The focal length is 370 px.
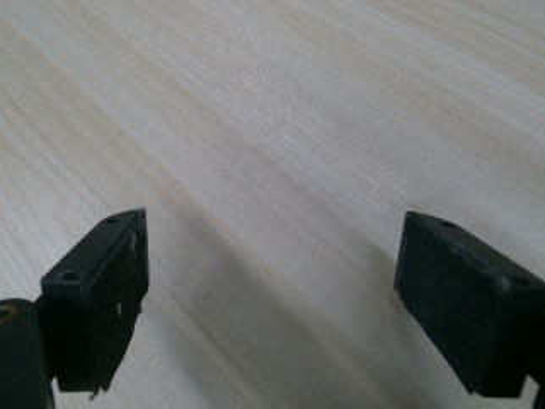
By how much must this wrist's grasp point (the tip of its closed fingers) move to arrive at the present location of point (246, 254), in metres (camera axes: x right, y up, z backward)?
(-0.006, -0.010, -0.009)

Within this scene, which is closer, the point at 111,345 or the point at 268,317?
the point at 111,345

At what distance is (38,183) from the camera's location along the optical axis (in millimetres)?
132

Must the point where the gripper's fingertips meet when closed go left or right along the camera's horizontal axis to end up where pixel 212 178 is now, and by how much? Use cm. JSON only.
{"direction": "left", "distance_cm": 1.9}

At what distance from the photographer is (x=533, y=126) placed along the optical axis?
0.13 m

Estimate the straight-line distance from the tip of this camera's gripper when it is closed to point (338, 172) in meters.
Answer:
0.03

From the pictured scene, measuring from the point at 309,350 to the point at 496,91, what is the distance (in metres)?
0.11

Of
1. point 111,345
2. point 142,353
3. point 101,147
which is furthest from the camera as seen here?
point 101,147

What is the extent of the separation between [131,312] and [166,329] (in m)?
0.04

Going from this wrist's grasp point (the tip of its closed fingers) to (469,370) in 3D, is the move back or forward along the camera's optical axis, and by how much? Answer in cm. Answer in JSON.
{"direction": "back", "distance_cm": 3.9}

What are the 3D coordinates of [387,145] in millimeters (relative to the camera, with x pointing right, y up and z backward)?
(39, 20, -130)

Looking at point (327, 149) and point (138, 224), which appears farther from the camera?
point (327, 149)

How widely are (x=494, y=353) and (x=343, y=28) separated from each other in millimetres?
121

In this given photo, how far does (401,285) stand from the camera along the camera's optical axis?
117mm

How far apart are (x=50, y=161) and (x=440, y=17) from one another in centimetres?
15.7

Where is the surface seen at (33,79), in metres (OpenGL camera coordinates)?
(-0.100, 0.053, -0.145)

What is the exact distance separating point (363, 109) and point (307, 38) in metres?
0.04

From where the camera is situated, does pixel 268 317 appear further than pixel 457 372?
Yes

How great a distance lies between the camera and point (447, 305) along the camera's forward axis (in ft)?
0.26

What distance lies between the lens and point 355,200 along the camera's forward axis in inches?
4.94

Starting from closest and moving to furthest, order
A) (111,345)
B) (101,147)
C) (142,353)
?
(111,345)
(142,353)
(101,147)

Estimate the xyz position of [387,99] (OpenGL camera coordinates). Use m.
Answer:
(0.040, 0.037, -0.135)

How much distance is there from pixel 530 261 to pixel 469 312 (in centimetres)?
6.1

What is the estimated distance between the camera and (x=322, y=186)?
0.13 metres

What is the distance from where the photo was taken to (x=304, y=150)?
5.15 inches

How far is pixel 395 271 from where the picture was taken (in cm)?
11.9

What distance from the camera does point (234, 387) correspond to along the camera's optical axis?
0.11m
